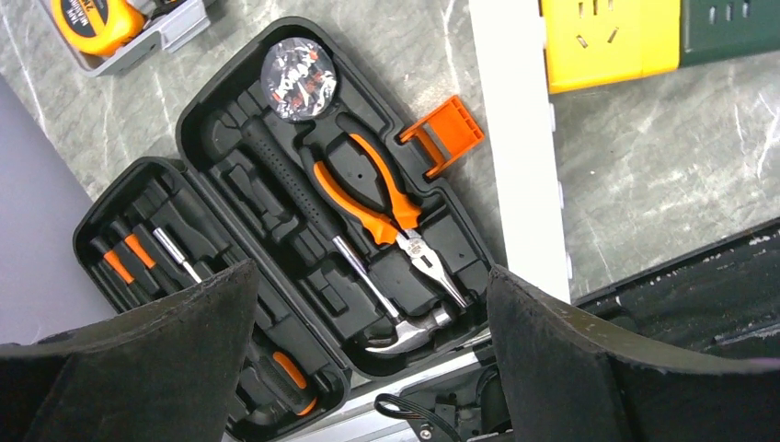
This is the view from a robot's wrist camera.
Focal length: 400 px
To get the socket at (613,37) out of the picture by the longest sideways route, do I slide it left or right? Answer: Left
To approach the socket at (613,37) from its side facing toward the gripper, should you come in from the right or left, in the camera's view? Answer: Left
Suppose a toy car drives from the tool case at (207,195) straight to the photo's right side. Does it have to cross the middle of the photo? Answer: Yes
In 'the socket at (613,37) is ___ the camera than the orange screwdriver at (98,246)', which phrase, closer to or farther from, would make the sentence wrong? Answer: Farther from
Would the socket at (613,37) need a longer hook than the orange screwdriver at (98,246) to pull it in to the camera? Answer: No
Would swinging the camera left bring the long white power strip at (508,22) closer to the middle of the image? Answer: No
